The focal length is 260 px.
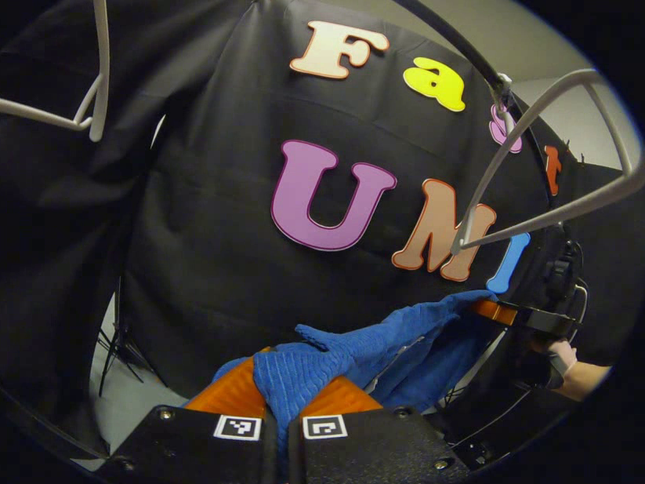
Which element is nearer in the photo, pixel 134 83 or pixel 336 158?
pixel 134 83

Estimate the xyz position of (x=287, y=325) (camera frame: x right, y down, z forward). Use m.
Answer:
(-0.096, 0.279, 0.687)

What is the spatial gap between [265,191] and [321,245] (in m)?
0.21

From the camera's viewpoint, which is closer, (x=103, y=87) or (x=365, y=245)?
(x=103, y=87)

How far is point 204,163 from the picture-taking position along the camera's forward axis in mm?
547

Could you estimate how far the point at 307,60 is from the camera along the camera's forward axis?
0.52m

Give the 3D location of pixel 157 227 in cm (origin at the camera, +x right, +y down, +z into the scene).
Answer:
(-43.5, -4.4, 55.6)

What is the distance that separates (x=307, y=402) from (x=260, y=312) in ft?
2.02

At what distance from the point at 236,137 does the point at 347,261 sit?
464mm

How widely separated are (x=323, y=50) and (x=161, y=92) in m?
0.47

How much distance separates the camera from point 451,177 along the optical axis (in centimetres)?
65.2

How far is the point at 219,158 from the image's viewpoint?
551mm

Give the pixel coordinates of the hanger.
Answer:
(553, 158)

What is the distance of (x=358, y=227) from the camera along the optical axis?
0.64m

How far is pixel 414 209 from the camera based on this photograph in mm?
654

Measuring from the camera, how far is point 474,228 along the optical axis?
0.68 m

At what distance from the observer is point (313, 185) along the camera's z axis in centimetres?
60.6

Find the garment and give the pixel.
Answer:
[330, 354]

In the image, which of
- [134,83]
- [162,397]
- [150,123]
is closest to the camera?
[134,83]
